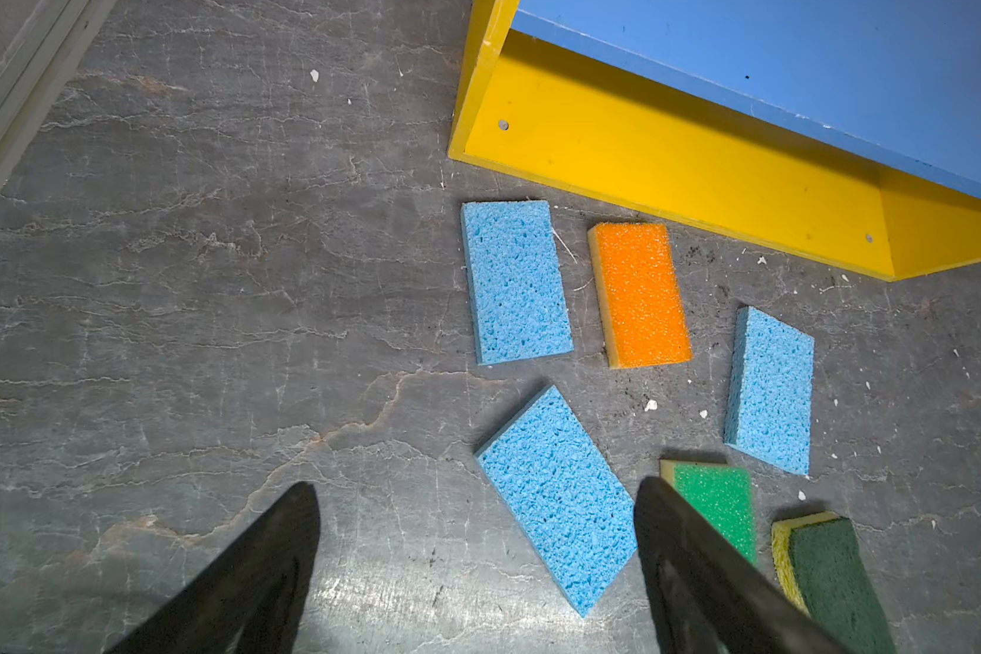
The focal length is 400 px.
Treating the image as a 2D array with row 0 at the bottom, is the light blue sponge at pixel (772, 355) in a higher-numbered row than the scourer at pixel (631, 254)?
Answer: No
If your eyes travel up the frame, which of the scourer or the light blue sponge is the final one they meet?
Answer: The scourer
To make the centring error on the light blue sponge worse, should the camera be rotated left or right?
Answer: Left
